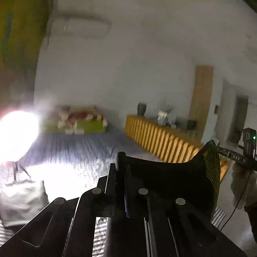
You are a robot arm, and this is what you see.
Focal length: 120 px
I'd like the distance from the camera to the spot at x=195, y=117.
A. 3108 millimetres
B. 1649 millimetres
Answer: A.
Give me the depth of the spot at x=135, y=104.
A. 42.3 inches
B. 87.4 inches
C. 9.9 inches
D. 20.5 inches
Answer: B.
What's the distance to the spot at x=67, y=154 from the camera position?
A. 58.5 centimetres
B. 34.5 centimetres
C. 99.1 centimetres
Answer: C.
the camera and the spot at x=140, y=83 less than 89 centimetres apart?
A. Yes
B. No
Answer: B.
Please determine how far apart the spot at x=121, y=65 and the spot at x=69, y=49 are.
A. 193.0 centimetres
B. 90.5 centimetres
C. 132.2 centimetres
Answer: B.
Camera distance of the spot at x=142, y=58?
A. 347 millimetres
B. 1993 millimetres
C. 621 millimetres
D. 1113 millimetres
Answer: B.
